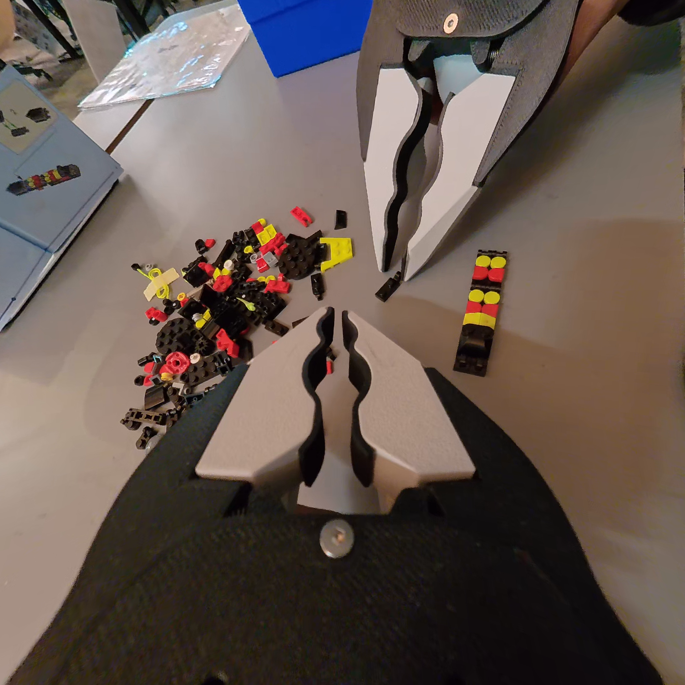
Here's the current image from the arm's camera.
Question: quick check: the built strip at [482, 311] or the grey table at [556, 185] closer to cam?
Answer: The built strip is closer.

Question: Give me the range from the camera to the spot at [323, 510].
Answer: Its depth is about 150mm.

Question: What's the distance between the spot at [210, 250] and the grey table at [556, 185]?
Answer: Somewhere around 268mm.

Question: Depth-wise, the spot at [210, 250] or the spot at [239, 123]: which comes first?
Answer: The spot at [210, 250] is closer to the camera.

